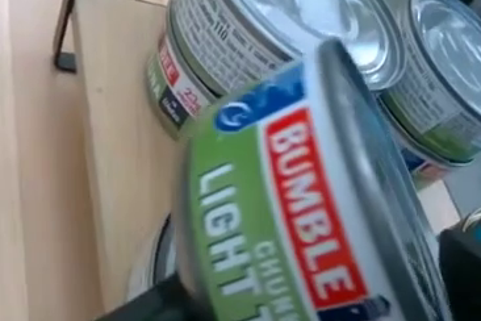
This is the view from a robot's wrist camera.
Need depth of the tuna tin located at 266,0 from the camera. Use a full sentence. The scene depth at the tuna tin located at 266,0 is 13.9 cm.
In which lateral direction, left or right, does the tuna tin located at 266,0 sit relative to the gripper? Use a full sentence. Relative to the gripper, the tuna tin located at 266,0 is on the left.
